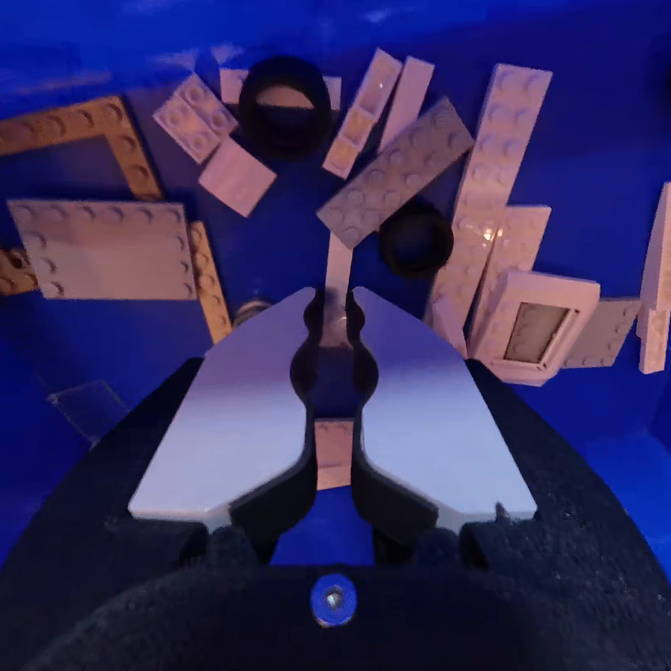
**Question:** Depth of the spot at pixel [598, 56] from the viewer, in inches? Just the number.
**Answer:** 4.4

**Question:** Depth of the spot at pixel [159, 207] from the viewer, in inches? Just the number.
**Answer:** 4.7

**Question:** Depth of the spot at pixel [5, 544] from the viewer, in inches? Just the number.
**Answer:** 5.6

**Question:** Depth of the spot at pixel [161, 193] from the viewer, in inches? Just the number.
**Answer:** 4.8

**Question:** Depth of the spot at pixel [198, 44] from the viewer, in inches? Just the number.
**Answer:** 3.0

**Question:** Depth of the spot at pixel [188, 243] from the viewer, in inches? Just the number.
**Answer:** 5.0

